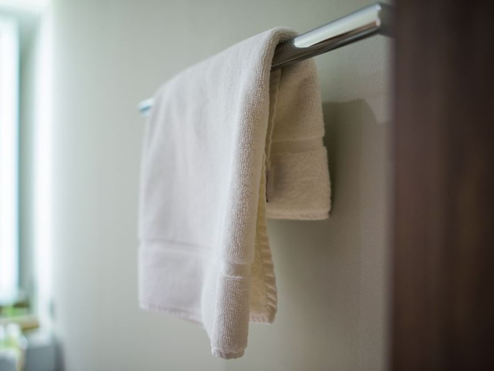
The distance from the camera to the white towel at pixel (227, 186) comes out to 83.7 cm.
